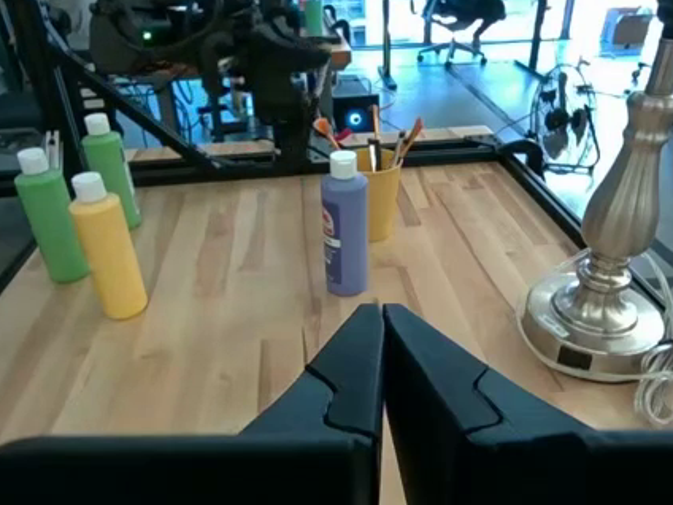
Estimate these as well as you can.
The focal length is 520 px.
For the point at (656, 393) and the point at (292, 400), whose distance to the camera is larger? Answer in JSON.
Answer:
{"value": "point at (656, 393)"}
Could you estimate how far the point at (353, 169) is from the camera, in millimetres? Roughly is fine. Answer in JSON.
Answer:
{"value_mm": 527}
What distance separates the point at (143, 135) from the point at (551, 92), in millimetres? Roughly is fine. Answer in JSON.
Answer:
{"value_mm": 2134}
Distance from camera to the point at (551, 92) minus distance to the point at (192, 226): what is it, in millimetres? Roughly is fine. Answer in JSON.
Answer:
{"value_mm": 1763}
How much distance separates the camera from the point at (584, 197), in millimetres? Roughly is fine. Answer in JSON.
Answer:
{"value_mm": 2430}
is the camera less than 1800 mm away from the point at (143, 135)
Answer in JSON.
Answer:
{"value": true}
need distance the point at (292, 400) to the point at (192, 226)
(Unit: millimetres) Roughly is fine. Answer in JSON.
Answer:
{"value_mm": 716}
Quick check: how far is the point at (656, 393) from the point at (353, 169), in millimetres? Roughly is fine. Answer in JSON.
Answer:
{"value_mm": 337}
